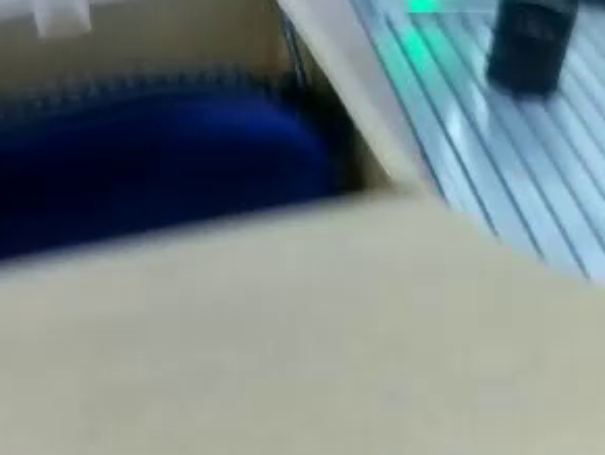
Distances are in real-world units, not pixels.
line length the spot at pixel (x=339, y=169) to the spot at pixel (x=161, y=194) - 3.2 inches.
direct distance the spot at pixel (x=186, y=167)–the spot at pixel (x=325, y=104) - 3.2 inches.
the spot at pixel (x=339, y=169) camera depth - 12.5 inches.
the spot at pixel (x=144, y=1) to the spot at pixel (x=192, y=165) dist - 5.2 inches.
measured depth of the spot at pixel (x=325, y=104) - 13.1 inches.
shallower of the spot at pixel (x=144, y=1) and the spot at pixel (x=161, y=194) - The spot at pixel (x=161, y=194).
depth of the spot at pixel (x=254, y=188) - 11.2 inches.
